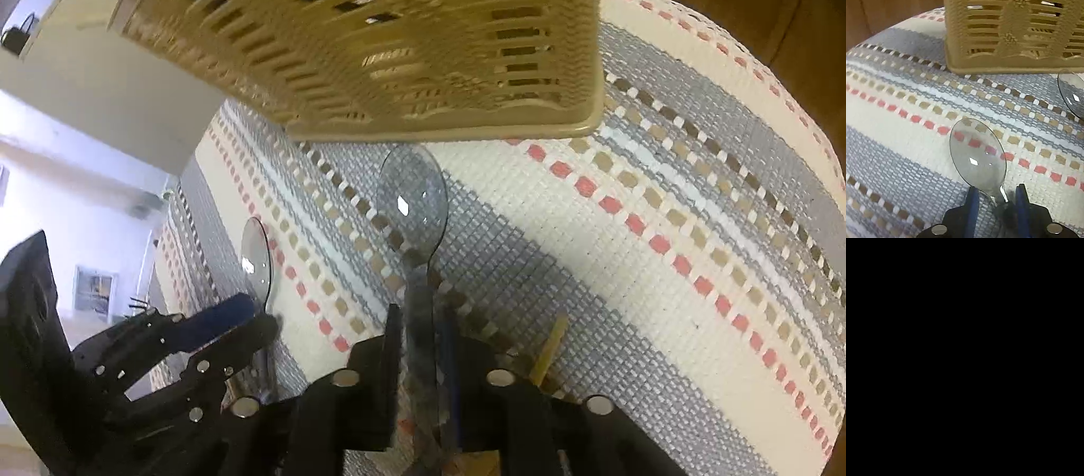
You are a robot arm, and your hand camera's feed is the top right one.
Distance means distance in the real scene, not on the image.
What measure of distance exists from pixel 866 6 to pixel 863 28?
0.06 metres

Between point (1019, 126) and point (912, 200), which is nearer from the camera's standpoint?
point (912, 200)

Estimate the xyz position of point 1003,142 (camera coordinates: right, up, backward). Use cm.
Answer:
(2.8, -1.7, -14.3)

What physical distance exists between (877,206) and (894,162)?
0.04 m

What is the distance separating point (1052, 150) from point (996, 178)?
0.157 feet

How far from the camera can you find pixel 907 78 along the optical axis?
17.7 cm

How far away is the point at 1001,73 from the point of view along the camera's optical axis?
0.572 ft

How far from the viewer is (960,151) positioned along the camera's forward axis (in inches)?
5.54

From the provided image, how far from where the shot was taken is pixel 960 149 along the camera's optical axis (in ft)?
0.47

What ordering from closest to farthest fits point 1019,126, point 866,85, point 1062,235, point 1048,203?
1. point 1062,235
2. point 1048,203
3. point 1019,126
4. point 866,85

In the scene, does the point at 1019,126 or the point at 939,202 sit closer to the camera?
the point at 939,202

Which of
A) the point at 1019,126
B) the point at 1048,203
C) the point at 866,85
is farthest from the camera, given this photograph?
the point at 866,85

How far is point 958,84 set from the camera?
170 mm

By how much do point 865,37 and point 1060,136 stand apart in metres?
0.44

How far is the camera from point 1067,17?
0.12m

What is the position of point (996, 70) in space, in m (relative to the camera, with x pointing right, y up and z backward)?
(0.028, 0.044, -0.172)

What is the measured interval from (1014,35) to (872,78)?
137mm

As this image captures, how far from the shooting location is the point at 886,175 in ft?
0.44

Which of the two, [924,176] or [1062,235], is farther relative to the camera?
[924,176]

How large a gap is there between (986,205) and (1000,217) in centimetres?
1.2

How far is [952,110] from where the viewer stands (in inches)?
6.21

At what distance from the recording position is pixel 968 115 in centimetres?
15.5

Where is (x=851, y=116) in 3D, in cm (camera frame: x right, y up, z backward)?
(-10.5, 0.5, -16.0)
